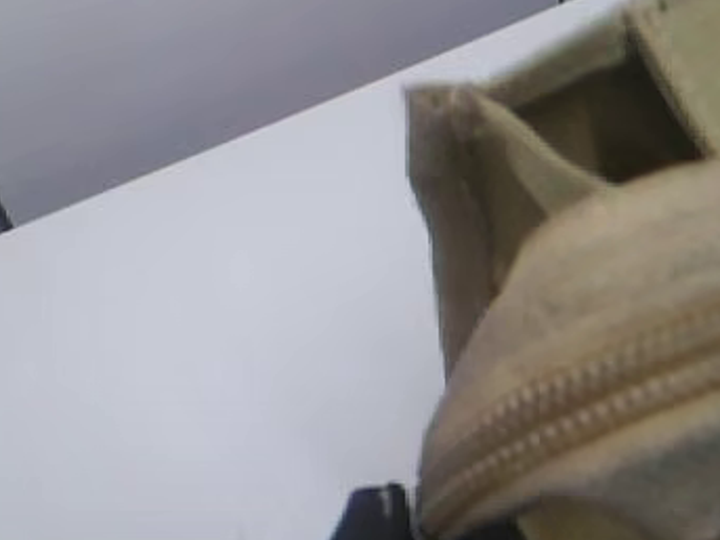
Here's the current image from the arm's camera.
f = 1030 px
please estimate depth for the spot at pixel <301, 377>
It's about 379 millimetres away.

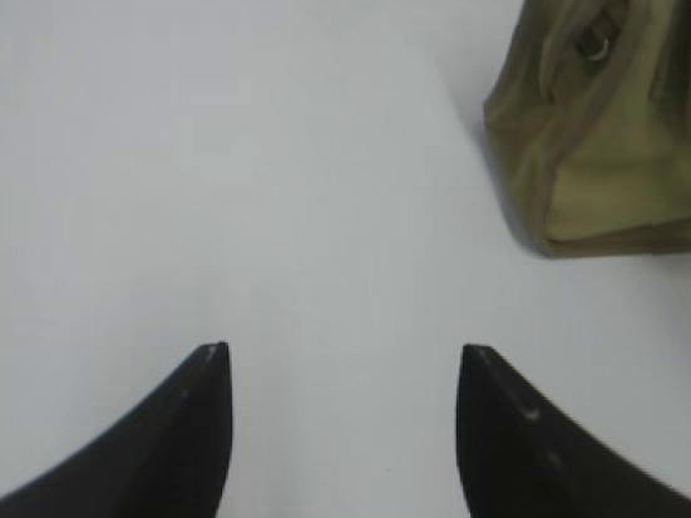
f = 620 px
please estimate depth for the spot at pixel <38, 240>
It's about 402 millimetres away.

